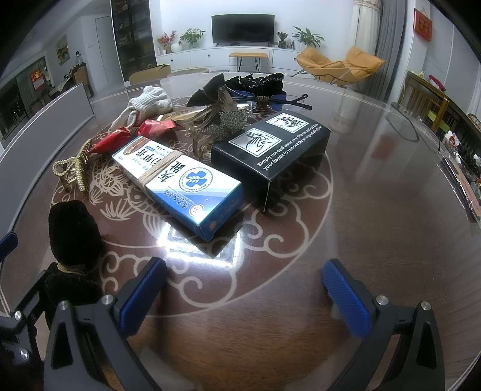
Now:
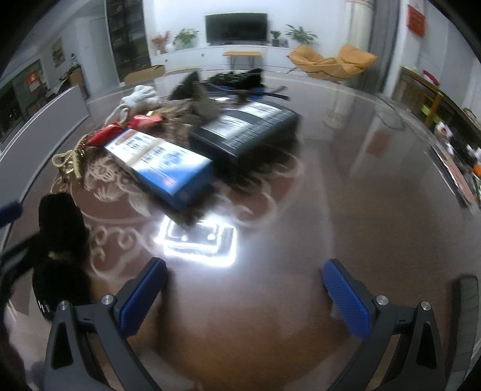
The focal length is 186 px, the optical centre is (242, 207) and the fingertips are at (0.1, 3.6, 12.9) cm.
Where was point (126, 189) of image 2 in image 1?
[138, 208]
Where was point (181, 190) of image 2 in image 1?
[210, 220]
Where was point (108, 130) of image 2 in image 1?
[114, 135]
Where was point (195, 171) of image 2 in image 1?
[226, 198]
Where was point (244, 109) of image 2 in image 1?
[270, 120]
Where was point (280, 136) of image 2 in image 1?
[310, 153]
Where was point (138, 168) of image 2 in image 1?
[154, 188]
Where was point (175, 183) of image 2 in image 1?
[202, 211]
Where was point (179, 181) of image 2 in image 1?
[206, 209]
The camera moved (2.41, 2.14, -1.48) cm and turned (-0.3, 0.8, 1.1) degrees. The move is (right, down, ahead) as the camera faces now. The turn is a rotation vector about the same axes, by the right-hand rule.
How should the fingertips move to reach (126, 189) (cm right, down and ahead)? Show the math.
Same point in image 1: (138, 208)
Lens distortion: too large to triangulate
Depth ≈ 17.8 cm
Right of the camera ≈ -13.0 cm
Down from the camera ≈ -2.0 cm
From the fingertips = (right, down, depth) - fingertips = (-13.0, -2.0, 17.8) - (0.1, 3.6, 12.9) = (-13.1, -5.6, 4.9) cm
Is that point where the fingertips would close? no
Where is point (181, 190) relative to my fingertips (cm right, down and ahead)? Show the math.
Same point in image 1: (210, 220)
Lens distortion: small
Without the rotation = (210, 220) rotated by (0.3, -0.8, -1.1) degrees = (208, 220)
Shift in y = 220 - 190 = 30 px
Pixels from centre = 220 - 207 = 13 px
Depth = (focal length * move down - pixels from centre * move ahead) / shift = (186 * 2.14 - 13 * (-1.48)) / 30 = (398.04 - (-19.24)) / 30 = 417.28 / 30 = 13.9 cm
Right of the camera ≈ -4.8 cm
Down from the camera ≈ -1.3 cm
From the fingertips = (right, down, depth) - fingertips = (-4.8, -1.3, 13.9) - (0.1, 3.6, 12.9) = (-4.9, -4.9, 1.0) cm
Is that point where the fingertips would close? no
